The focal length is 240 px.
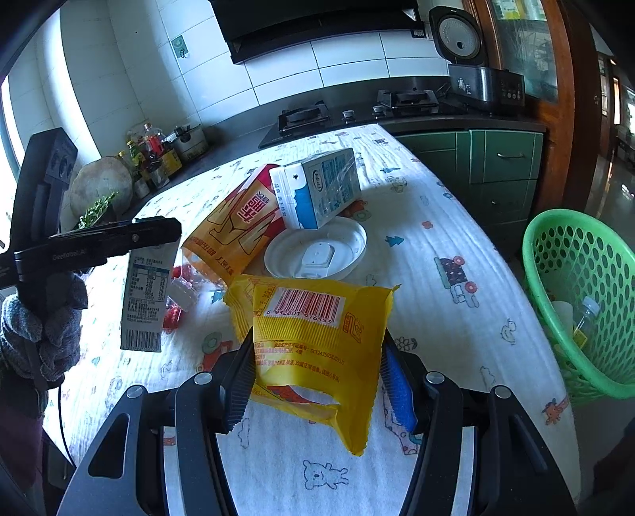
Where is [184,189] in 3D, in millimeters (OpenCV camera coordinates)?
(-369, -225, 588)

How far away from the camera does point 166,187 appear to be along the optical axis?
79.3 centimetres

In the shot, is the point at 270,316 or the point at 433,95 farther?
the point at 433,95

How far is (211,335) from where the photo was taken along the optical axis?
0.656ft

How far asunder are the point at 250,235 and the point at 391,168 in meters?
0.24

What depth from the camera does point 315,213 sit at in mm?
222

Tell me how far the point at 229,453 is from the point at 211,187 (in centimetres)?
53.5

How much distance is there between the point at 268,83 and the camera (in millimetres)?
896

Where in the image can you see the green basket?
(547, 254)

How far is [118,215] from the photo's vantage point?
0.73 meters

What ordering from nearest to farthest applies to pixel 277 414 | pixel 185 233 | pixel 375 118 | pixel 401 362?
pixel 401 362 → pixel 277 414 → pixel 185 233 → pixel 375 118

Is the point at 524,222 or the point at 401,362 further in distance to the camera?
the point at 524,222

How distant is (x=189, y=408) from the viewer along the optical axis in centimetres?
5.8

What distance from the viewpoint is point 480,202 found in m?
0.77

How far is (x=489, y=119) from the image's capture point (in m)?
0.54

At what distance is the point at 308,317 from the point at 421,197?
237 mm

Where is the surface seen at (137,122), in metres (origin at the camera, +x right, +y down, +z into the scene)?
(-0.957, -0.791, 0.865)

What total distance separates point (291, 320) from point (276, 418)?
8.7 centimetres

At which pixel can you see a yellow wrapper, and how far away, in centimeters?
[317,333], 9.4 centimeters
